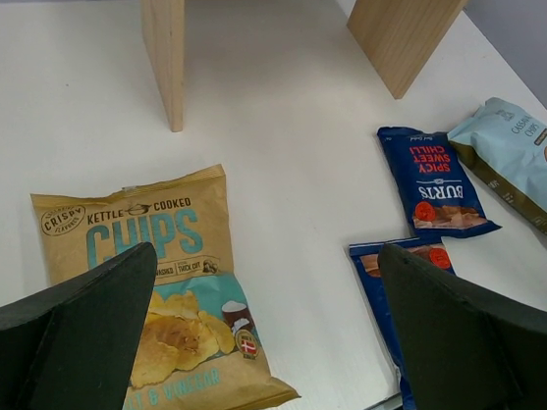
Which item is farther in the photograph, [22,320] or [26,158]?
[26,158]

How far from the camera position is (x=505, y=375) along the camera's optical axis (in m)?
0.071

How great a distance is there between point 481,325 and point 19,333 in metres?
0.090

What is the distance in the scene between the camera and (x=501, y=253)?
21.41 inches

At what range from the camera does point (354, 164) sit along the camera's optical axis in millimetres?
569

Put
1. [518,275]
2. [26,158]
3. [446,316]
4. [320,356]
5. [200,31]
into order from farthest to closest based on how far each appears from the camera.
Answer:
[200,31] → [518,275] → [26,158] → [320,356] → [446,316]

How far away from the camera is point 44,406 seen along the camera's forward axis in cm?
7.6

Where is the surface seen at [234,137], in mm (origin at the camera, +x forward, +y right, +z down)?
(547, -56, -96)

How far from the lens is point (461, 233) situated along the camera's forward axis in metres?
0.525

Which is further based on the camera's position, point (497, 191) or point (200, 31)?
point (200, 31)

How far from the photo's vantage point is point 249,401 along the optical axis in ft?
1.114

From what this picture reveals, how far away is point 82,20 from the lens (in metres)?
0.602

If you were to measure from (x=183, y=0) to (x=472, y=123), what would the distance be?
1.532ft

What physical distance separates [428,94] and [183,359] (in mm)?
606

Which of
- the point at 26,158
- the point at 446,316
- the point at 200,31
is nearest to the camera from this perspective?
the point at 446,316

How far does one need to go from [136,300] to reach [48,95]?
1.654 feet

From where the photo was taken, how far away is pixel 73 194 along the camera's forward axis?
457 millimetres

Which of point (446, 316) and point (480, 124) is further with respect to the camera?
point (480, 124)

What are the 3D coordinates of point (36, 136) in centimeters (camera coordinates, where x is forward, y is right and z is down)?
(48.5, -30.1, -8.7)

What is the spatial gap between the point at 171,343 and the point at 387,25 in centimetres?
59.3

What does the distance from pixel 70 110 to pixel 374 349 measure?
49.6 centimetres

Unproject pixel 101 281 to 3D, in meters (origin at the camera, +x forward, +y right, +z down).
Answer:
(0.102, -0.046, 0.020)

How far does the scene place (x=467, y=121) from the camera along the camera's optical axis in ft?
1.995
